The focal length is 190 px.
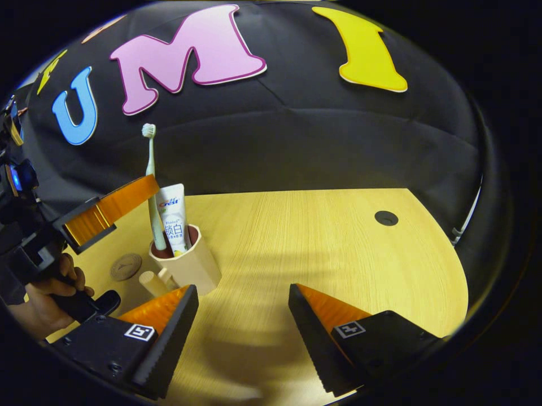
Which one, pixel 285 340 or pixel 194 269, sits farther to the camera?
pixel 194 269

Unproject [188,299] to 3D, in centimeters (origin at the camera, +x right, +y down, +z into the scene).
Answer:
(-5.8, 8.1, 10.7)

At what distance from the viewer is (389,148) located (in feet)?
1.154

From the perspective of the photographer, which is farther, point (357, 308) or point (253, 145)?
point (253, 145)

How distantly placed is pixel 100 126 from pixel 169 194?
43.6cm

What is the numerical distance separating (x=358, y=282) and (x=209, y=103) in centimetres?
44.9

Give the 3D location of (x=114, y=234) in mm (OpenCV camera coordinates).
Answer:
(-473, 108, 396)

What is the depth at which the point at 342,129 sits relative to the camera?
1.124 ft

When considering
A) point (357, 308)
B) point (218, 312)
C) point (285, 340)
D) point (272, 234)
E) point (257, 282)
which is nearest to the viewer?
point (357, 308)

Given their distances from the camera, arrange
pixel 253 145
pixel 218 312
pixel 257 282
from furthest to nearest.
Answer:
pixel 253 145 > pixel 257 282 > pixel 218 312

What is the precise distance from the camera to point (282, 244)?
1.036 ft

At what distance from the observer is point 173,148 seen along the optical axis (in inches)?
15.52

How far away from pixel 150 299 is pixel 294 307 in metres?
0.248

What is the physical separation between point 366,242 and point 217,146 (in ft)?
1.264

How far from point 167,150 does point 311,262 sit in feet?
1.441

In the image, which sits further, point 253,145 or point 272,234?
point 253,145

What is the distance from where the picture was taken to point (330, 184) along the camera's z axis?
1.503ft

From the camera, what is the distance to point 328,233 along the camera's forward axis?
0.325 metres

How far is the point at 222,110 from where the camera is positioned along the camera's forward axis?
32.4 centimetres

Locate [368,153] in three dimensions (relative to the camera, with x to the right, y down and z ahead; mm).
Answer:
(236, -131, 375)

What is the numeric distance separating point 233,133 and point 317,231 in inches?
11.38

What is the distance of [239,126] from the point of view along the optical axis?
0.352m

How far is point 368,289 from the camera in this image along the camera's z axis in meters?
0.202
